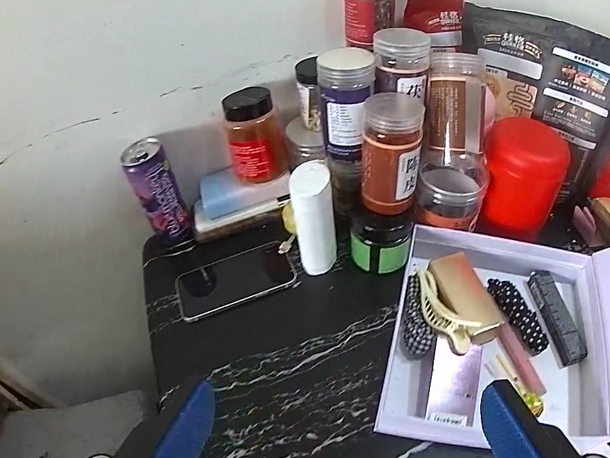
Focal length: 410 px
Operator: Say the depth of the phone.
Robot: It's about 48.3 centimetres away.
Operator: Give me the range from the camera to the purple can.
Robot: The purple can sits about 41.6 centimetres away.
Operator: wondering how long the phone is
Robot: About 14.4 centimetres.
